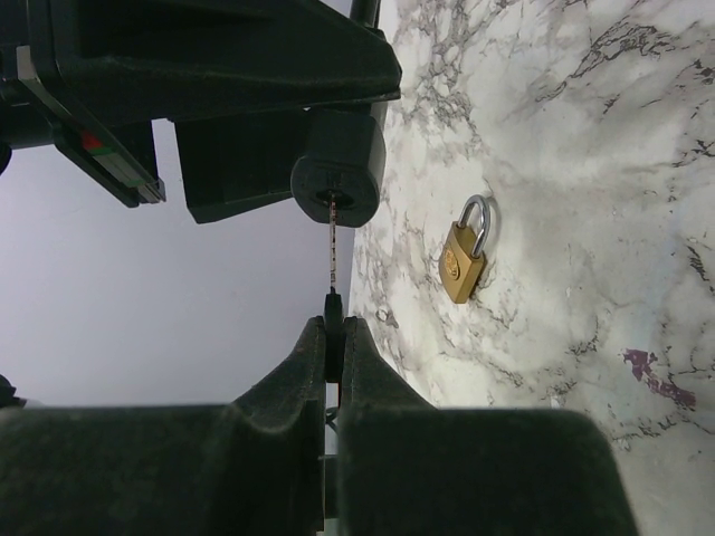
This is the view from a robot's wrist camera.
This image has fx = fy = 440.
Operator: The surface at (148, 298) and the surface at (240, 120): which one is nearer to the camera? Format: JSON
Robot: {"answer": "surface at (240, 120)"}
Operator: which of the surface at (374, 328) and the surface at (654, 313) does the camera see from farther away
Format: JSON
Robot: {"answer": "surface at (374, 328)"}
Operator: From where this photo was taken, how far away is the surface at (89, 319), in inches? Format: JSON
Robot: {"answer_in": 25.6}
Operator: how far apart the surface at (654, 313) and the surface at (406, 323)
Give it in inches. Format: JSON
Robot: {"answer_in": 9.8}
